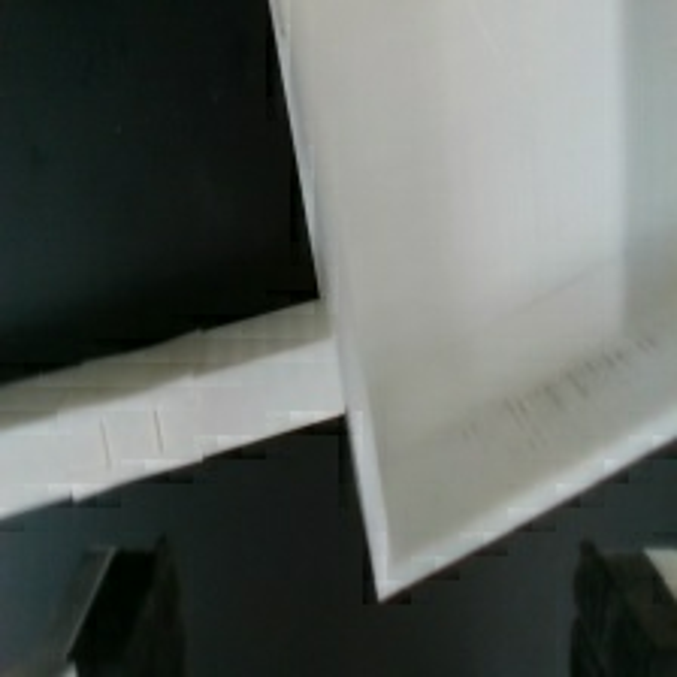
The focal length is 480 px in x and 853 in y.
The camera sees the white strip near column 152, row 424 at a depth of 18.6 centimeters.
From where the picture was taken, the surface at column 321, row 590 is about 24.7 centimeters away.
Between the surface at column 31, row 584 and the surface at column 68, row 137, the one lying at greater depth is the surface at column 31, row 584.
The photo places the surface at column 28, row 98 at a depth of 18.3 centimeters.
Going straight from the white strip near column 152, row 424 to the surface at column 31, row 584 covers 9.0 centimeters.
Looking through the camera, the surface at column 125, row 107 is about 18.9 centimeters away.
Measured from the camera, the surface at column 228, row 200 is 20.2 centimeters away.
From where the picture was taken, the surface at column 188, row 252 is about 20.4 centimeters away.
